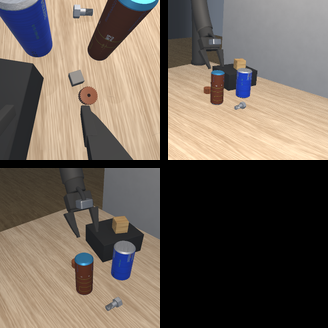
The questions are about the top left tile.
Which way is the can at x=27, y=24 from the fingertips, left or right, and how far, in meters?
That's 0.034 m left.

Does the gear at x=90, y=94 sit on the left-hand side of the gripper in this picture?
no

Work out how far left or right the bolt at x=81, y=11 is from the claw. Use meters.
Maybe 0.050 m right.

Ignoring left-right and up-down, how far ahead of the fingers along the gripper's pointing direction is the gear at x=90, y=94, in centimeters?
I'd say 8.1 cm.

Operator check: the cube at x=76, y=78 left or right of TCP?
Easy: right.

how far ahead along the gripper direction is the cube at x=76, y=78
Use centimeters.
Around 9.7 cm to go.

